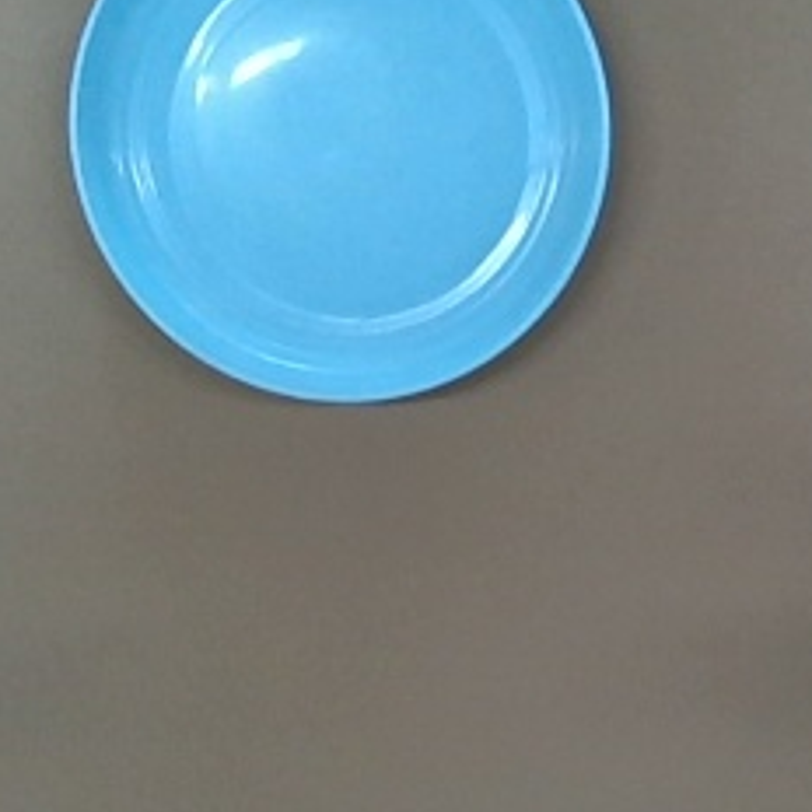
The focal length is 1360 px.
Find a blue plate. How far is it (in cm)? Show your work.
Location: (337, 96)
Endpoints: (71, 127), (607, 127)
Size in pixels = 607 - 71 = 536 px
Physical size ≈ 20.0 cm
Depth = focal length · physical size / size in pixels = 1360 · 20.0 / 536 = 50.7 cm
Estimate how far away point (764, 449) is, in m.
0.54
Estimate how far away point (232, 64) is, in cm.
51.1
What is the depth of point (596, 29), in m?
0.52
